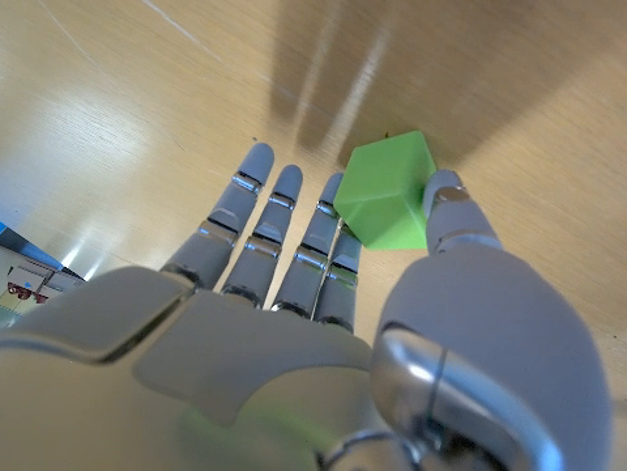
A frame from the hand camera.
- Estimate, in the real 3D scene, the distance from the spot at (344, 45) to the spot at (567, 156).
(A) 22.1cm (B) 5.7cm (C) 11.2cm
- C
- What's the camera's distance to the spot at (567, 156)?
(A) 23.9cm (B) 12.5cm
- B
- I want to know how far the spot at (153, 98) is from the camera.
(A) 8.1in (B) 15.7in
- A
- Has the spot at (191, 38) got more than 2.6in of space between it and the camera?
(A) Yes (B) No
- A
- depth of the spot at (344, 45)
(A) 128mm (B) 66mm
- A
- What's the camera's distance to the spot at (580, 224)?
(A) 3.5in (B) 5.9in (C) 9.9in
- B
